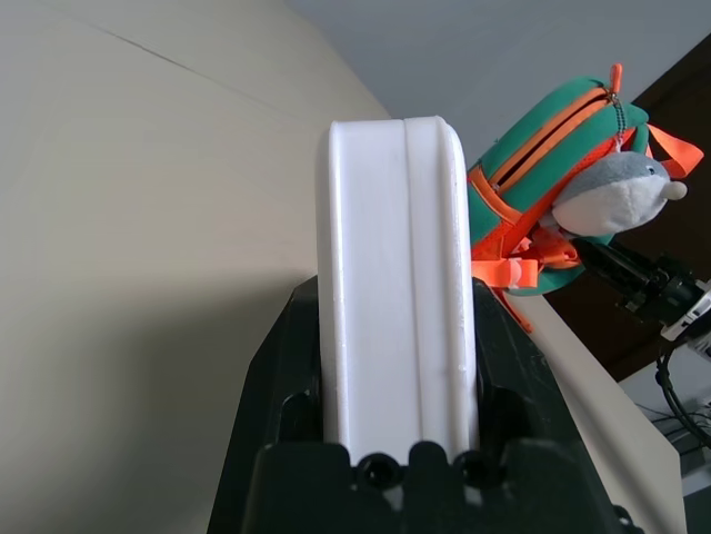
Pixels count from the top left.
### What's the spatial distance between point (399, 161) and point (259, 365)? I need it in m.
0.048 m.

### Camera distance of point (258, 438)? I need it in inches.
2.8 in.

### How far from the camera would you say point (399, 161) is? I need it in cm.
8.6 cm.

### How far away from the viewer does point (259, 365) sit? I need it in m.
0.085 m.

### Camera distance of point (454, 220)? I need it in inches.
3.3 in.

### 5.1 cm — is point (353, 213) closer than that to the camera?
No.

